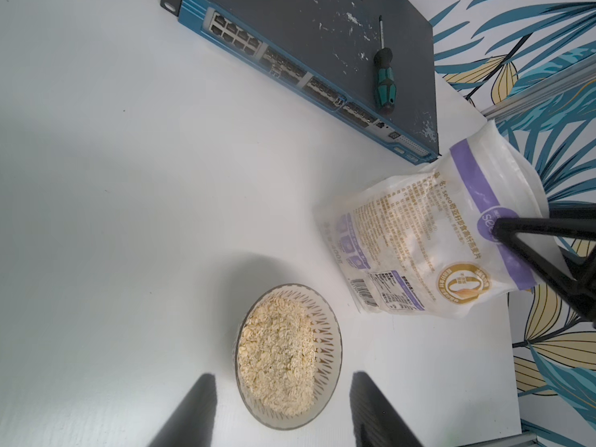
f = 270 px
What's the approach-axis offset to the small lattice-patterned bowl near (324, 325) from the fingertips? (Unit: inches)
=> Depth-wise, along the approach, the small lattice-patterned bowl near (324, 325) lies in front of the fingers by 5.8 in.
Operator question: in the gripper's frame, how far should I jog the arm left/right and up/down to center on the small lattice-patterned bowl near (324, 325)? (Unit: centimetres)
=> The alignment correction needed for the small lattice-patterned bowl near (324, 325) in the end effector's frame is 4.4 cm right and 12.2 cm down.
